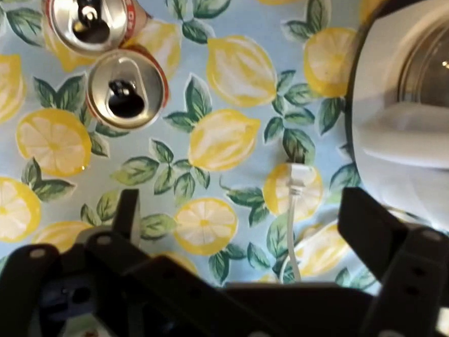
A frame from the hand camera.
<question>Can I get the width of the silver can located at column 127, row 93?
Options: 0.122m | 0.056m</question>
<answer>0.056m</answer>
<question>distance camera the silver can located at column 127, row 93
Options: 0.138m | 0.252m</question>
<answer>0.252m</answer>
